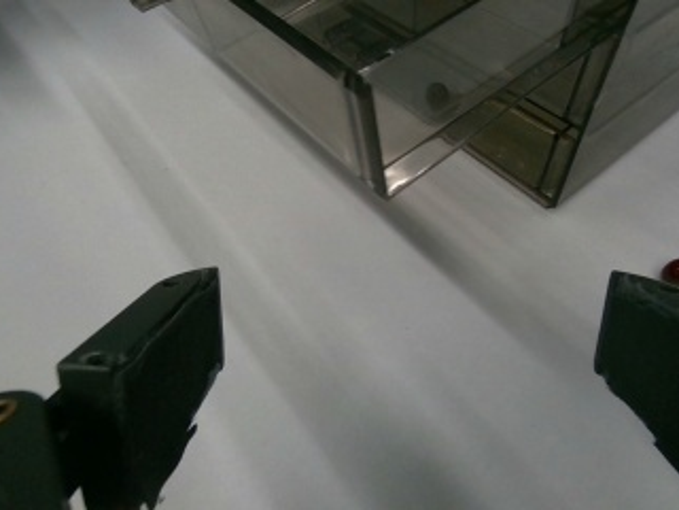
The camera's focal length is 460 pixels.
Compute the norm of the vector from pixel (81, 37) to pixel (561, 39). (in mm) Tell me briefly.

Approximately 295 millimetres.

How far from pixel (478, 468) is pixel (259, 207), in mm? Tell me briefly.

About 127 millimetres, straight-line.

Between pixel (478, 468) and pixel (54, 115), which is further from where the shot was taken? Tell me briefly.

Pixel (54, 115), by depth.

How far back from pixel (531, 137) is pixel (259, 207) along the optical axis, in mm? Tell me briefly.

Approximately 34 millimetres.

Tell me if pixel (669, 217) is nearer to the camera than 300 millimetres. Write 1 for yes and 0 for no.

1

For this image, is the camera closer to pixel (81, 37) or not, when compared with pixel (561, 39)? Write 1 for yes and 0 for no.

0

